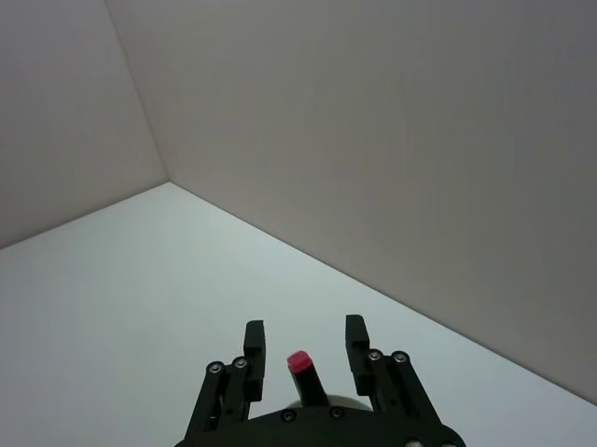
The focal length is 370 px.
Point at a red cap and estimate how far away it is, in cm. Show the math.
Position in the image: (299, 360)
Opposite edges: (288, 367), (308, 356)
Span in the image = √((308 - 288)² + (367 - 356)²) = 23 px
True span ≈ 1.4 cm
Distance = focal length × true span / span in the image = 370 × 1.4 / 23 = 22.5 cm
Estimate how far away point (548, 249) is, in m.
0.282
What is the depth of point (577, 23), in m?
0.208
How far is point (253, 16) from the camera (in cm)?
41.5
